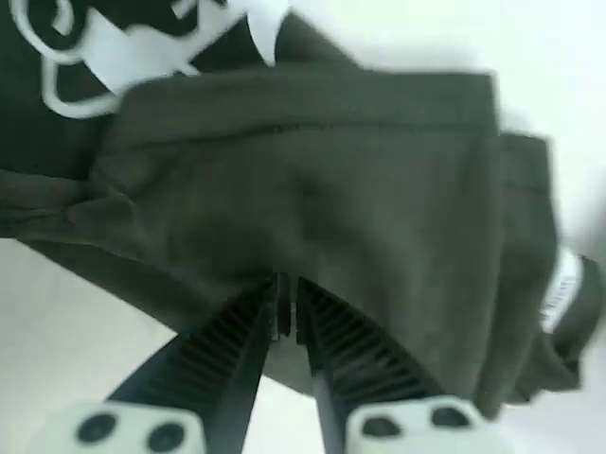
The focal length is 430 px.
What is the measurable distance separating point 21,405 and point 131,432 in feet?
0.424

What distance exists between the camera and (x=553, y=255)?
14.8 centimetres

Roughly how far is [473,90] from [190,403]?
0.396 ft

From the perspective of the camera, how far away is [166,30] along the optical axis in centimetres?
13.2

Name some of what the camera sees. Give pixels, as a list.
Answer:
- dark fabric (312, 190)

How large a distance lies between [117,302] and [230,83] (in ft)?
0.287

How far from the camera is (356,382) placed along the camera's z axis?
0.087 meters

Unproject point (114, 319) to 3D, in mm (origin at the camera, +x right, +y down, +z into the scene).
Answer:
(-72, 34, 156)

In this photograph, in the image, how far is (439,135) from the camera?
14.0 centimetres

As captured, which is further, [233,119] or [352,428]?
[233,119]

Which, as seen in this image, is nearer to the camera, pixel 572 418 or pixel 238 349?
pixel 238 349

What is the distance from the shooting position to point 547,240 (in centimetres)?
14.7

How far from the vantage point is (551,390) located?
0.164 meters

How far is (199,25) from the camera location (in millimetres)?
132

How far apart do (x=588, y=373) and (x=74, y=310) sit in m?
0.195

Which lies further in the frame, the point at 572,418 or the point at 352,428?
the point at 572,418

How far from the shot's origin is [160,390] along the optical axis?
82 mm

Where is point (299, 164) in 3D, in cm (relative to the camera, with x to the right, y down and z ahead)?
(-0.4, -2.0, 13.6)
